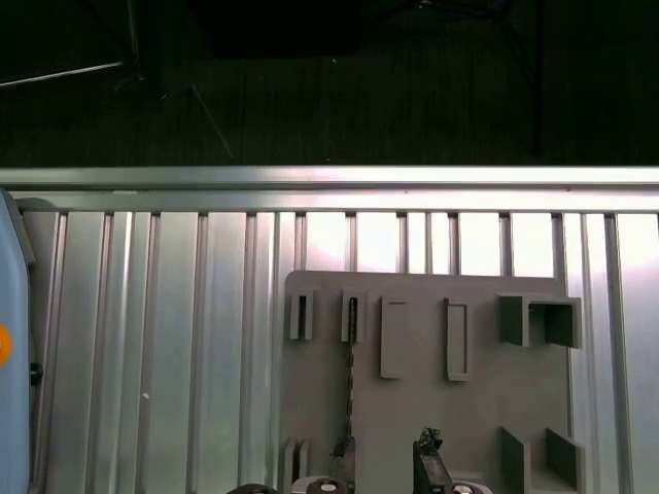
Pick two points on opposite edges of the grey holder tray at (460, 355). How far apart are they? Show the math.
True size ≈ 21.0 cm
Opposite edges: (282, 381), (568, 387)
Size in pixels = √((568 − 282)² + (387 − 381)²) = 286 px
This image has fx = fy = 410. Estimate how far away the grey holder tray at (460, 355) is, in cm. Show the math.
Depth = focal length × true size ÷ size in pixels = 410 × 21.0 ÷ 286 = 30.1 cm
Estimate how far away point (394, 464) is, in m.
0.294
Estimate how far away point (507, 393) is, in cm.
29.5
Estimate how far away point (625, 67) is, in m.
1.091
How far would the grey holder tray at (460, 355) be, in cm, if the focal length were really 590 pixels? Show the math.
Depth = focal length × true size ÷ size in pixels = 590 × 21.0 ÷ 286 = 43.3 cm
